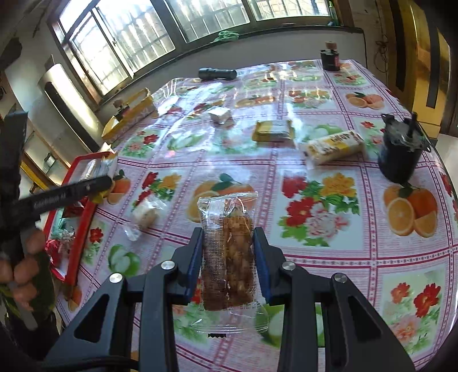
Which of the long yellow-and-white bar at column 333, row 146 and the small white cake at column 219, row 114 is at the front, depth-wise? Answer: long yellow-and-white bar
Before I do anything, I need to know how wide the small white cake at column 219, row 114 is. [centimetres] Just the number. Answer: 4
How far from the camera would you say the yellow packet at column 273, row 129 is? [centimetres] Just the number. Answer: 24
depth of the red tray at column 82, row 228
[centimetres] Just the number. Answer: 24
